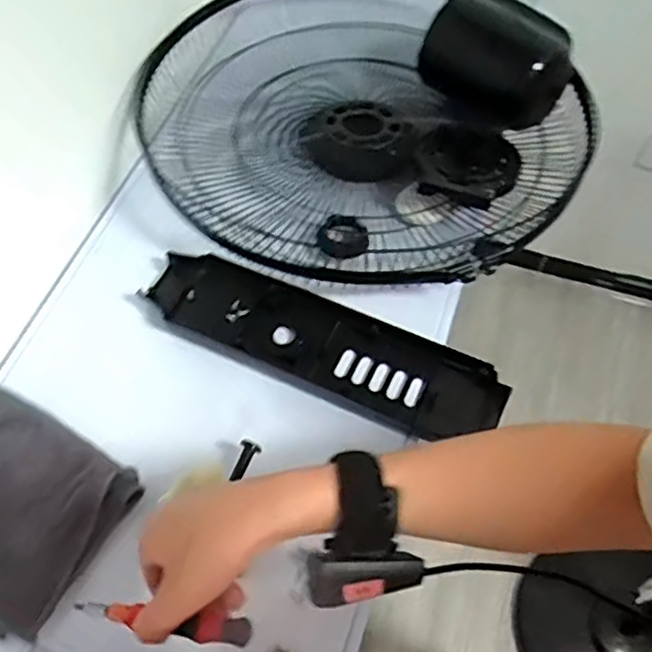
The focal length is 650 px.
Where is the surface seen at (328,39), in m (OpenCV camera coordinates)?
(0.003, -0.369, 0.847)

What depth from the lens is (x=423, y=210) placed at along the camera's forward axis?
667mm

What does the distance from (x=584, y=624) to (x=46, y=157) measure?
1356mm

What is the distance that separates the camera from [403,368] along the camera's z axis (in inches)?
24.42

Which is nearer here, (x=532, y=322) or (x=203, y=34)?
(x=203, y=34)

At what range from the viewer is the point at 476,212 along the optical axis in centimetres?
65.1

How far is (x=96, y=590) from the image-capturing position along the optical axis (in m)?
0.506

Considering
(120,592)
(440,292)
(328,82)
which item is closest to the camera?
(120,592)

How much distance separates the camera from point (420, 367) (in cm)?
61.2

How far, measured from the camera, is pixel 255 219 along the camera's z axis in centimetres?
73.5

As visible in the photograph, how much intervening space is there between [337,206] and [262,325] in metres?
0.144

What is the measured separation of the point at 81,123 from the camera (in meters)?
1.117

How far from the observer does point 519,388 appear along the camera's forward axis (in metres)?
1.861

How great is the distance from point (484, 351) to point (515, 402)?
0.175 m

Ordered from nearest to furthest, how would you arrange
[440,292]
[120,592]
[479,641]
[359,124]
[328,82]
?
[120,592], [440,292], [359,124], [328,82], [479,641]

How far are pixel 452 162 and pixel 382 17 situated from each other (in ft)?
0.912

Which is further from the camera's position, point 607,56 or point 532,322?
point 532,322

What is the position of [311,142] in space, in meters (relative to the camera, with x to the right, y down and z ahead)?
(-0.016, -0.205, 0.729)

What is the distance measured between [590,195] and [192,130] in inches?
42.83

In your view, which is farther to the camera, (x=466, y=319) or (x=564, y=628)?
(x=466, y=319)

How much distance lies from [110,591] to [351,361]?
28.7 cm

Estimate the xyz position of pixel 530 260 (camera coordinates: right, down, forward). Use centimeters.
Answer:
(54.8, -17.4, 174.4)

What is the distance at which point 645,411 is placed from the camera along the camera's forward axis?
186.2cm
